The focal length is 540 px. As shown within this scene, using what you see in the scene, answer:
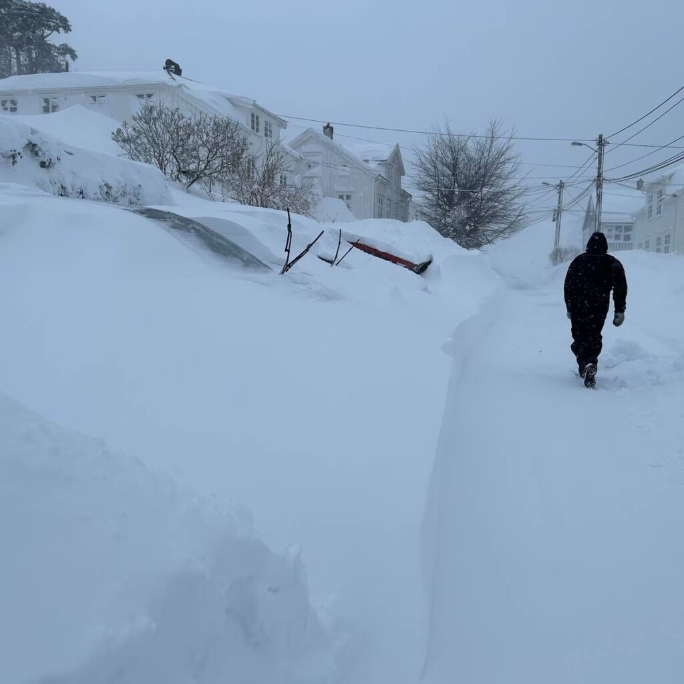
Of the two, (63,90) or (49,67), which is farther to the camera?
(49,67)

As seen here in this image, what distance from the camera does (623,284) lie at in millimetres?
5828

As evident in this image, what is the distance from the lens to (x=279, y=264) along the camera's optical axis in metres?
7.66

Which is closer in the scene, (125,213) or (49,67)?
(125,213)

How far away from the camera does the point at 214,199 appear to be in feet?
54.1

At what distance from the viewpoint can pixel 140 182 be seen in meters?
9.13

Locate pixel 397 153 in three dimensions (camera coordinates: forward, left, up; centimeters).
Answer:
(4594, -471, 1594)

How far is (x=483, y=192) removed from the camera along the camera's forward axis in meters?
33.7

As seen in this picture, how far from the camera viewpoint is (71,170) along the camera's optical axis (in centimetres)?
793

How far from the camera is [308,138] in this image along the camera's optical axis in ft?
125

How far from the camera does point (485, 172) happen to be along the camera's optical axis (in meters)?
33.4

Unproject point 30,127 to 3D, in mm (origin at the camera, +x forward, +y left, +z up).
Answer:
(7465, 4277, 2948)

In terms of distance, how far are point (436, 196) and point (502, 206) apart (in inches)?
162

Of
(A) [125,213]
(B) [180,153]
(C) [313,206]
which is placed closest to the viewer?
(A) [125,213]

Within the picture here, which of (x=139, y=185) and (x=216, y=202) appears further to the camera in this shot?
(x=216, y=202)

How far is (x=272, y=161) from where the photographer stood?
19.9m

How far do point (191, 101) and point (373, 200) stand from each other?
1640 centimetres

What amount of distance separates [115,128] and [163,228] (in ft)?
59.1

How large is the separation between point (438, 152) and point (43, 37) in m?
32.0

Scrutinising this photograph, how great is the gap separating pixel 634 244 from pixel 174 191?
4018 centimetres

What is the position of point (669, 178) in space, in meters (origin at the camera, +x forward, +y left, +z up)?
(34.56, -20.82, 10.38)

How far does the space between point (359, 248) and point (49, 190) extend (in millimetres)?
7616

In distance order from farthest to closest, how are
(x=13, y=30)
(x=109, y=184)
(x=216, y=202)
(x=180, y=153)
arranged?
(x=13, y=30), (x=180, y=153), (x=216, y=202), (x=109, y=184)
